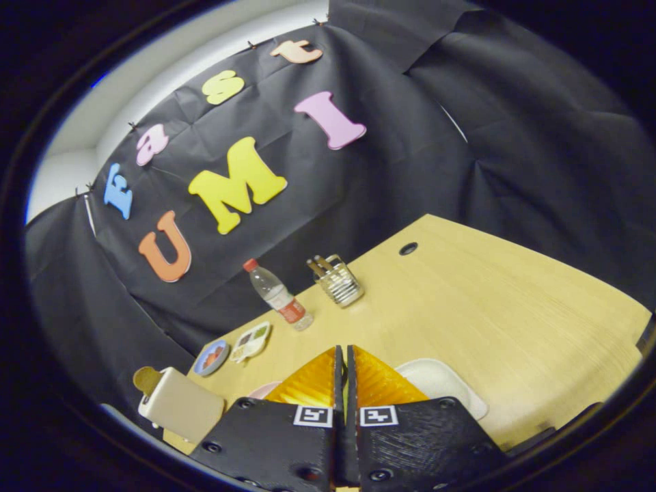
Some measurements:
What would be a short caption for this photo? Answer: Robot gripper over a table with food items
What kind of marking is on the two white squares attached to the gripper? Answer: Black-and-white square marker codes
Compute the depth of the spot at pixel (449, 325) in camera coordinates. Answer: 276 mm
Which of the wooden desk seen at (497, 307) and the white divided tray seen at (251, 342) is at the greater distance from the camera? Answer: The white divided tray
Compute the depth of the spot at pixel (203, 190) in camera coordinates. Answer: 814 mm
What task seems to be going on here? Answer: Possibly preparing or serving food
